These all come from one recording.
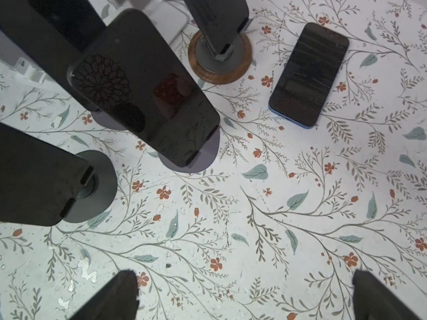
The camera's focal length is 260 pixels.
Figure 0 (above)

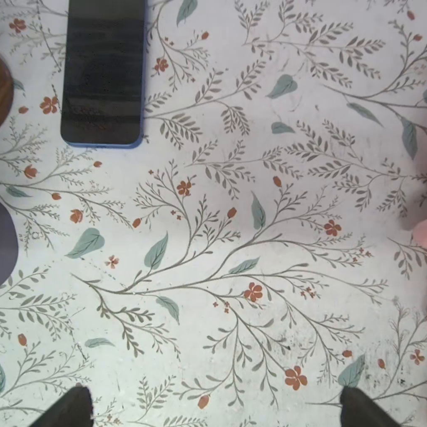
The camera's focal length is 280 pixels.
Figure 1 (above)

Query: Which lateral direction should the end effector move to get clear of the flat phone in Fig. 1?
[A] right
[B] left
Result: A
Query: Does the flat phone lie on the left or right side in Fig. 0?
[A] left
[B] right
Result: B
